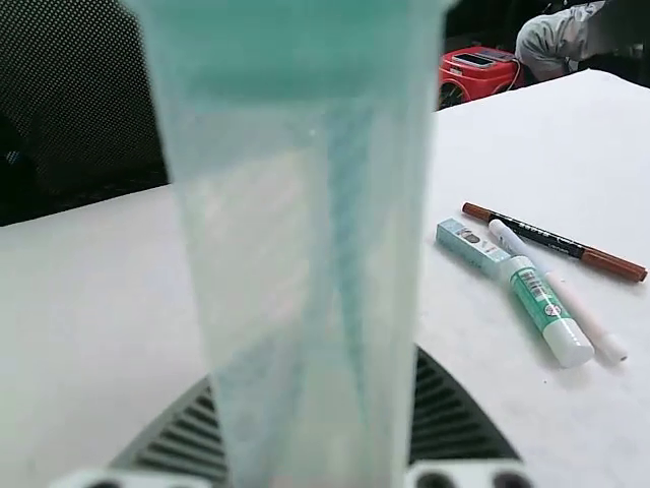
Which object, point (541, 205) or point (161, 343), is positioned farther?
point (541, 205)

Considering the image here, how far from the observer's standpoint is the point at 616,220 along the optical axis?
383 millimetres

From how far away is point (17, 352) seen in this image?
0.285 meters

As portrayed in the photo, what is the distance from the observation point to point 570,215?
1.285 ft

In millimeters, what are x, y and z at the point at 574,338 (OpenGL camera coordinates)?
(140, -50, -257)

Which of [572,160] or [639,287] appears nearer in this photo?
[639,287]

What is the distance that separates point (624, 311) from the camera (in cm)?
30.2

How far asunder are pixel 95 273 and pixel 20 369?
0.083m

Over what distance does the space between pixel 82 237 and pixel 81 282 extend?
0.194ft

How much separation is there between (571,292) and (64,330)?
32.9 cm

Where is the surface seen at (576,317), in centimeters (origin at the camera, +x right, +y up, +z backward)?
(16.1, -4.4, -29.3)

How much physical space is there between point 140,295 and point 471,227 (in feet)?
0.871

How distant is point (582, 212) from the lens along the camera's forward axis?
39.2cm

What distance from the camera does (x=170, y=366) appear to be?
25.9 centimetres

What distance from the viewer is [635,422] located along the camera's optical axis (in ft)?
0.778

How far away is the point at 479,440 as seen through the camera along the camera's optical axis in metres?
0.098

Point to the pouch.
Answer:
(305, 253)

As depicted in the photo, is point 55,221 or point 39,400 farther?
point 55,221
